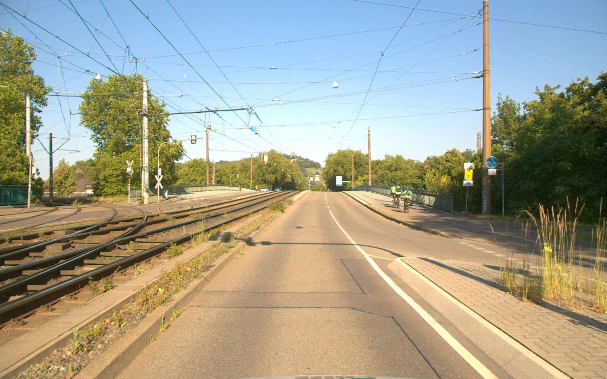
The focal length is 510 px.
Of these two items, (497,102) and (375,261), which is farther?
(497,102)

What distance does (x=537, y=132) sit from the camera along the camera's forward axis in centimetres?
2494

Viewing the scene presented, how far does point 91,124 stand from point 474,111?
4704 cm

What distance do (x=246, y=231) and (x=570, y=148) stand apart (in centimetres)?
1573

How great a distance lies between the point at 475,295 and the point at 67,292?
18.3 ft

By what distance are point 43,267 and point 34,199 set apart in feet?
105

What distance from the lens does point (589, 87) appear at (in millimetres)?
28087

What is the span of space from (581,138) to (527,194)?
5.69m

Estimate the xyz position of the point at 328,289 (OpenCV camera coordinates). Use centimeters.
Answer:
(31, 156, 808)

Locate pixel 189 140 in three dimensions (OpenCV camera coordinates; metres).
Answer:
(-11.15, -4.09, 47.99)

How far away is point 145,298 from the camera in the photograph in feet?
20.2

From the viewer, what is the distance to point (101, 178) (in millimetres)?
61540

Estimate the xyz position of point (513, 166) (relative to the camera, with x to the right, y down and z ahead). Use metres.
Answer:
(10.25, -0.95, 25.49)

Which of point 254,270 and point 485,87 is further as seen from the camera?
point 485,87

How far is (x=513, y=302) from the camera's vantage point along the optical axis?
6529mm

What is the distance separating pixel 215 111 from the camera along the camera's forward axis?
4062 centimetres

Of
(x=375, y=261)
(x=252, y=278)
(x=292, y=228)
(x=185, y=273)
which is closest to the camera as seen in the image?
(x=185, y=273)

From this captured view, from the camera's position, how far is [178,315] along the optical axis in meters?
6.10

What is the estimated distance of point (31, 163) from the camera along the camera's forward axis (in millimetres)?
39120

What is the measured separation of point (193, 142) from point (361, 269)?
40016 mm

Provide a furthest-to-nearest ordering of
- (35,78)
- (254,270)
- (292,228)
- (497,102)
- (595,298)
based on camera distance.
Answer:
(35,78) → (497,102) → (292,228) → (254,270) → (595,298)

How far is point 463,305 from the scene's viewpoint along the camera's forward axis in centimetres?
642

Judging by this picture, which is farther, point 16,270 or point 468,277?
point 16,270
